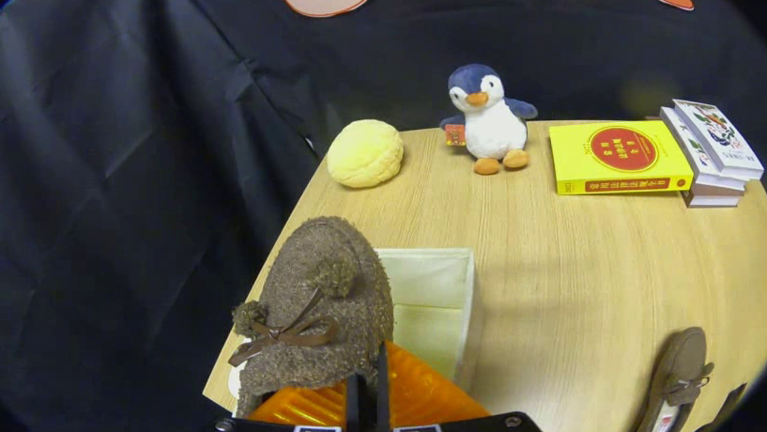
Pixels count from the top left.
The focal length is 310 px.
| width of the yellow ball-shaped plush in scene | 5.9 in |
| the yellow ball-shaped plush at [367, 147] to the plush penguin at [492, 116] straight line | 9.7 in |
